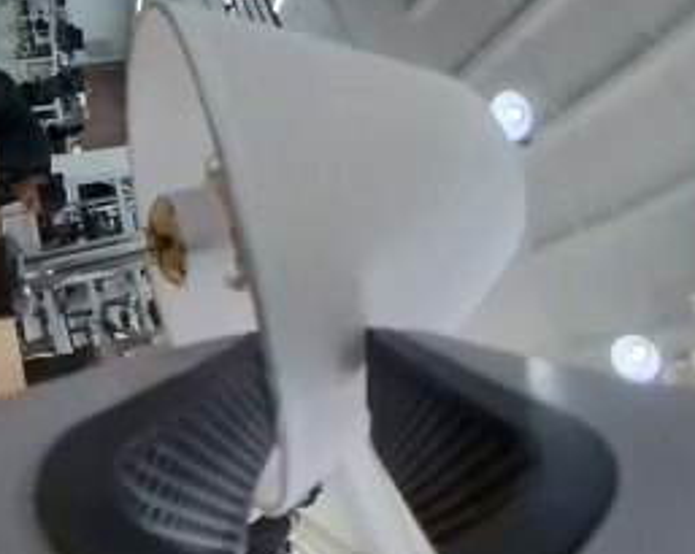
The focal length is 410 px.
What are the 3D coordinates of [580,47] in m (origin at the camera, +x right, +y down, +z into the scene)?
(2.346, -2.043, 3.268)

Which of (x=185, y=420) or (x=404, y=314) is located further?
(x=404, y=314)

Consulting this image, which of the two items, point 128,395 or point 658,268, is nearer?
point 128,395

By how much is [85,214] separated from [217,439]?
13.859 ft

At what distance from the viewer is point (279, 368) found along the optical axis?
105 mm

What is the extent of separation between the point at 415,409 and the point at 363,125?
8.2 centimetres

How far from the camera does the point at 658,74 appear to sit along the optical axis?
286.1cm

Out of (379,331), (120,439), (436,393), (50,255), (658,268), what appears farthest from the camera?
(658,268)

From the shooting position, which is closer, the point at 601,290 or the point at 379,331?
the point at 379,331

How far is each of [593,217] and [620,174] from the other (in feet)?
1.72

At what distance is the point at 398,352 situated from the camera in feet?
0.36

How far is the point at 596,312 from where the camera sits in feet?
13.79

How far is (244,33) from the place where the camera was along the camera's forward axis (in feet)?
0.35

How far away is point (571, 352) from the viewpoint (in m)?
4.57

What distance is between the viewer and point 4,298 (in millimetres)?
126

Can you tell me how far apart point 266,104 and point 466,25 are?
16.643ft

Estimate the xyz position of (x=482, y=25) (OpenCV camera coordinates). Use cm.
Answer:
(163.1, -272.7, 391.8)

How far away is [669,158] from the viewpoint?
311.2 centimetres

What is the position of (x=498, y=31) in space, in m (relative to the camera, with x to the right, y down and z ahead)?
(1.767, -2.582, 3.813)

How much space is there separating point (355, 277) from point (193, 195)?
84 mm

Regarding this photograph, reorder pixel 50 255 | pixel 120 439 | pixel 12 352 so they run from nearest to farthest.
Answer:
pixel 120 439 → pixel 50 255 → pixel 12 352

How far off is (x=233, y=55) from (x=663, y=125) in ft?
13.96

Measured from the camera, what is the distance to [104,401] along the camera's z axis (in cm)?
7.4
